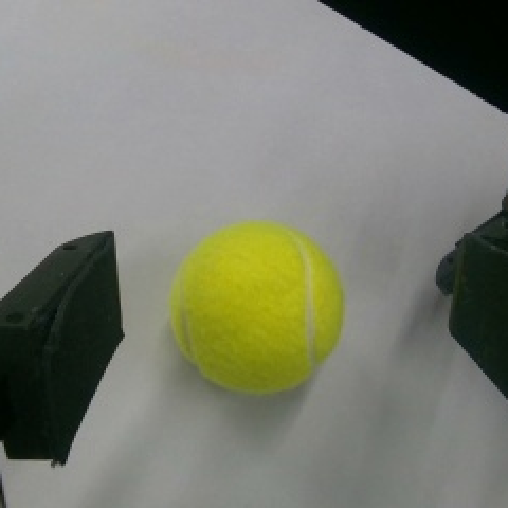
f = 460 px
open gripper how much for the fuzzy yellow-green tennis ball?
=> approx. 61 millimeters
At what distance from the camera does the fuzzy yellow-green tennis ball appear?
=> approx. 150 millimeters
